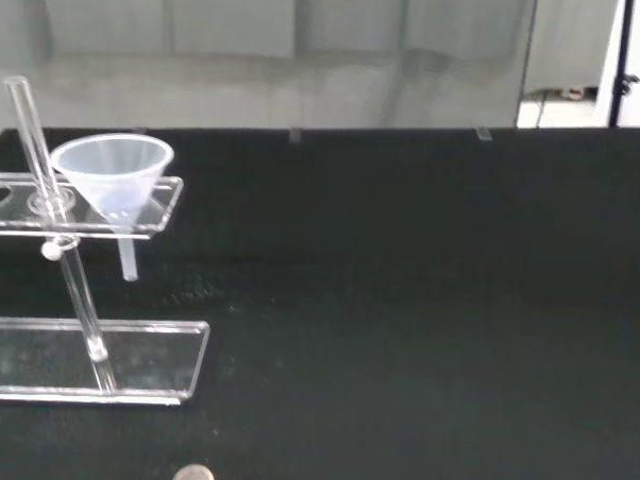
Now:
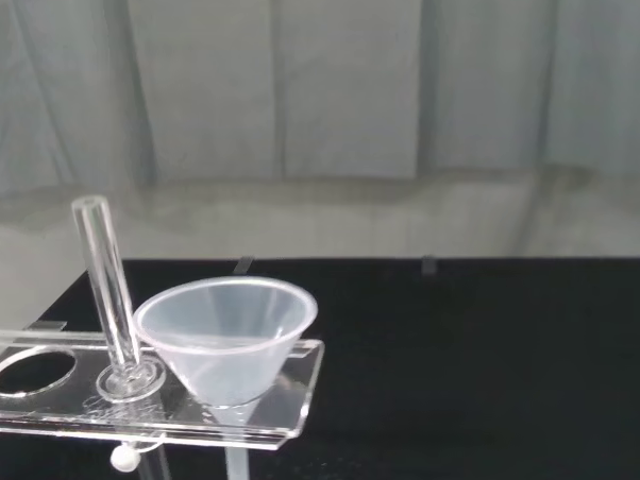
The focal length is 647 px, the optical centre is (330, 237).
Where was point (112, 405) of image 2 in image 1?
[39, 215]
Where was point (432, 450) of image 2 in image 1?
[278, 264]
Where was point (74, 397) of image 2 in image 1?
[13, 211]
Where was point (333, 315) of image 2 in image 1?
[213, 174]
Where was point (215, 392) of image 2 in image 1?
[107, 203]
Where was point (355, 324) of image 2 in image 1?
[231, 180]
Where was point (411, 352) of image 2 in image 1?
[273, 200]
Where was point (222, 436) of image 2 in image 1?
[115, 233]
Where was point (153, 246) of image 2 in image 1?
[56, 116]
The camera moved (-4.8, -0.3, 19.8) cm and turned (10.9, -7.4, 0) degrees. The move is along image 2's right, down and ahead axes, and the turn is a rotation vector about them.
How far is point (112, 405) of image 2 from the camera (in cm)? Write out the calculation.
Same point in image 1: (39, 215)
Lens distortion: small
Corrected for the turn = (39, 215) rotated by (-10.9, 7.4, 0) degrees = (132, 337)
Disparity in y = 337 - 405 = -68 px
Pixels from centre = 337 - 237 = 100 px
Depth = (focal length * move down - pixels from centre * move ahead) / disparity = (647 * (-0.3) - 100 * 19.8) / (-68) = (-194.1 - 1980) / (-68) = -2174.1 / (-68) = 32.0 cm
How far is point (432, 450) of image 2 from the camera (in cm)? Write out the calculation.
Same point in image 1: (278, 264)
Lens distortion: small
Corrected for the turn = (278, 264) rotated by (-10.9, 7.4, 0) degrees = (362, 390)
Disparity in x = 362 - 432 = -70 px
Pixels from centre = 362 - 330 = 32 px
Depth = (focal length * move right - pixels from centre * move ahead) / disparity = (647 * (-4.8) - 32 * 19.8) / (-70) = (-3105.6 - 633.6) / (-70) = -3739.2 / (-70) = 53.4 cm
